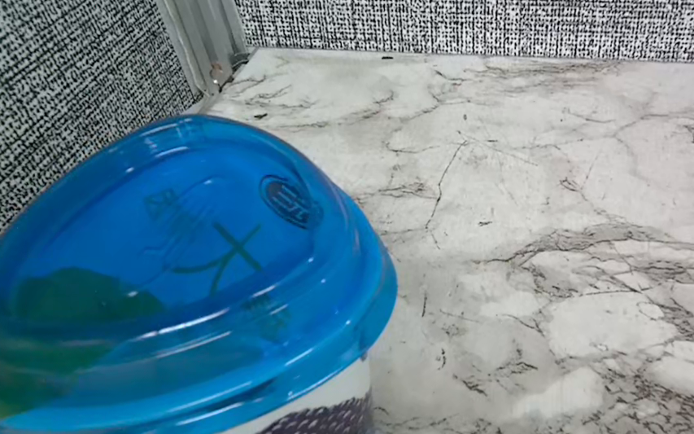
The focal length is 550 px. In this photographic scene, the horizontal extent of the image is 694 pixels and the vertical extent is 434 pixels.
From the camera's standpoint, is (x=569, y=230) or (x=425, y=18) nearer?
(x=569, y=230)

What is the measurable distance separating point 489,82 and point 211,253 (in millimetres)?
277

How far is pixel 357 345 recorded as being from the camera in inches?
5.14

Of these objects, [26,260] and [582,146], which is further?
[582,146]

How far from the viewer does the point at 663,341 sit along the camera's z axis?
208 millimetres

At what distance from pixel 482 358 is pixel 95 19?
0.34m

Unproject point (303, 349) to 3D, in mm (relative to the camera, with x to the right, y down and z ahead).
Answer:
(-8, 28, 127)

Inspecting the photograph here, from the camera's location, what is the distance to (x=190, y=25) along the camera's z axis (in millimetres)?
492

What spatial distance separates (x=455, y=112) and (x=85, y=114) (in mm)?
240

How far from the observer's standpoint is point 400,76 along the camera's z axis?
1.298 feet

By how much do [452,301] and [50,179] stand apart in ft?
0.88

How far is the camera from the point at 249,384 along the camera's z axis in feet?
0.41

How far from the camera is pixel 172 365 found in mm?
125

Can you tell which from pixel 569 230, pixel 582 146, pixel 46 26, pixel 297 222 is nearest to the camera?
pixel 297 222

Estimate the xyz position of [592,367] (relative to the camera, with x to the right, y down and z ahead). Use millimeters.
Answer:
(101, 59, 207)

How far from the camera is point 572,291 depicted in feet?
0.78

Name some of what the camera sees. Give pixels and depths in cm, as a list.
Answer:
- blue-lidded yoghurt tub [175,287]: 14.6 cm

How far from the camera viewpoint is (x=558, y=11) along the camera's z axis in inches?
16.03
